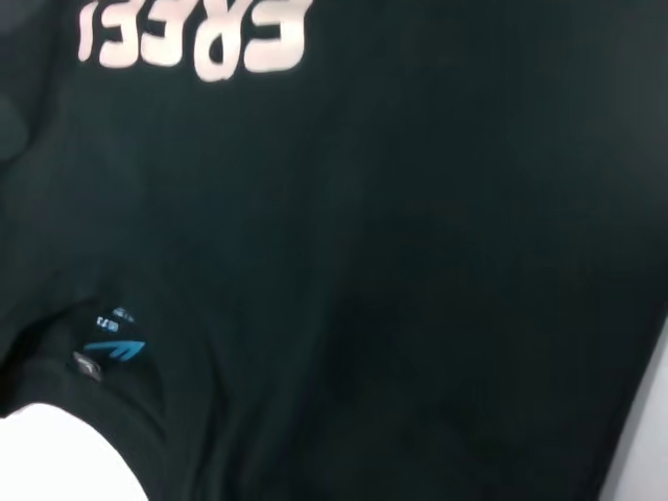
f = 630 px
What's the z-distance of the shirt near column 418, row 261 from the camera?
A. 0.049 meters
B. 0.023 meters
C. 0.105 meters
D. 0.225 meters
D
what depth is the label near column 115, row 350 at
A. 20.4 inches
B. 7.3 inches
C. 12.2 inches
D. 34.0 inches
C
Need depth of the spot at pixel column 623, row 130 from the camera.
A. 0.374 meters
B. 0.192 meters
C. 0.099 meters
B
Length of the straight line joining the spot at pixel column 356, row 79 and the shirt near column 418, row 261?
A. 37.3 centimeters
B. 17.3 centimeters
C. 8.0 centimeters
C
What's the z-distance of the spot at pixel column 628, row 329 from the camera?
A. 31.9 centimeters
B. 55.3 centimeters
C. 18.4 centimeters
C
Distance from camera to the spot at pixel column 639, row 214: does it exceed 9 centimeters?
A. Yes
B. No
A
